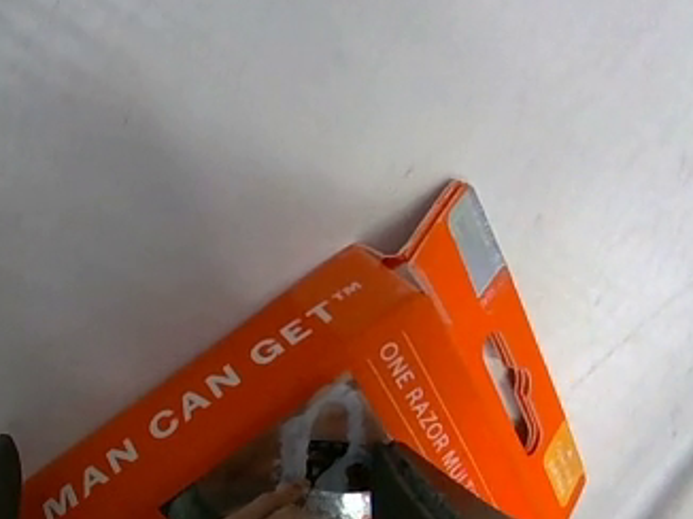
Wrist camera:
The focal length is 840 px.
Input: Compared with the spot at pixel (519, 122), is the spot at pixel (647, 420) closer to the camera?
Output: No
Input: What's the range from the camera to the spot at pixel (636, 483) in inches? Number only.
Output: 9.1
Input: Can you measure the spot at pixel (555, 28) to the spot at pixel (636, 483) in inches? Number only.
Output: 5.0
Input: How far is the spot at pixel (168, 471) from where the picture was taken in inches? Number only.
Output: 5.4
Input: camera to the spot at pixel (32, 454) distance pls
Report lengths in inches. Number only.
Output: 5.8
Input: Along the viewing direction, how far away is the spot at pixel (281, 247) in inches? Number only.
Output: 6.2
